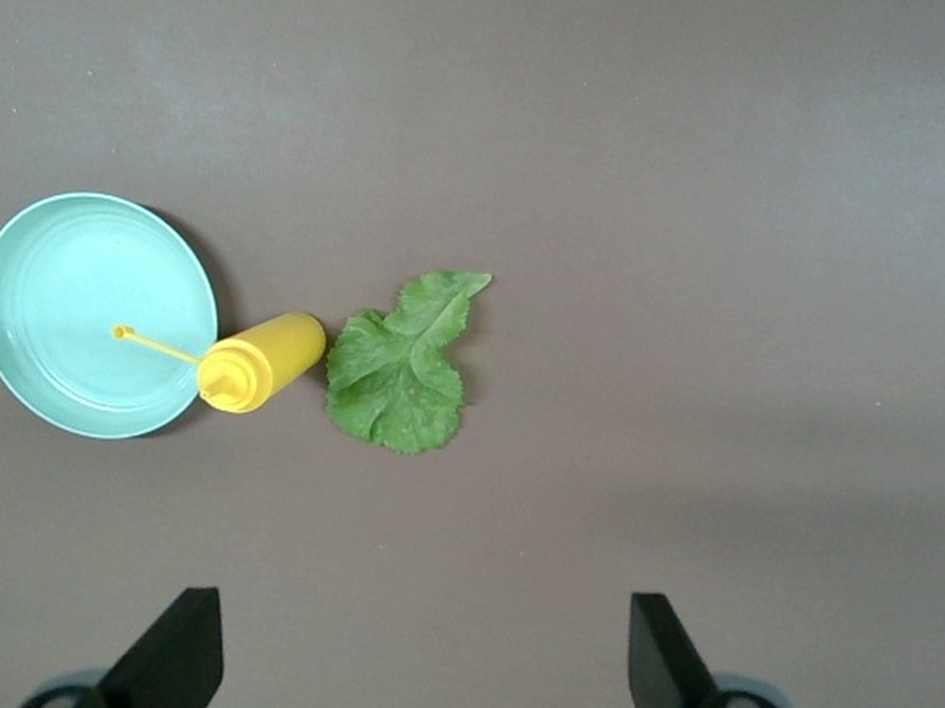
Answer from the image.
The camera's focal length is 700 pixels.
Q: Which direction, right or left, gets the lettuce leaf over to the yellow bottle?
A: Left
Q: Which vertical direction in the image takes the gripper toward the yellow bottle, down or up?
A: Up
